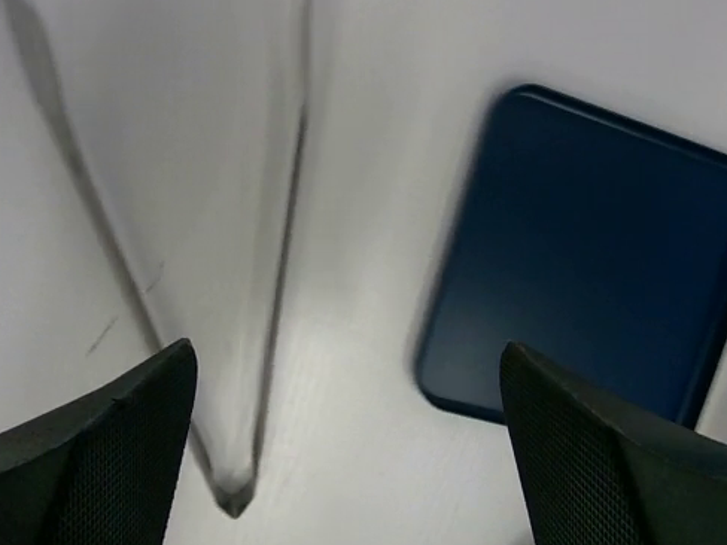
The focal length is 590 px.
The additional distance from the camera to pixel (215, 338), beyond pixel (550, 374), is 19.0 cm.
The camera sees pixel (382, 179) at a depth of 31.6 cm.
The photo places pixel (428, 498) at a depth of 34.1 cm.
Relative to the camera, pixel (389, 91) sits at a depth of 31.1 cm.
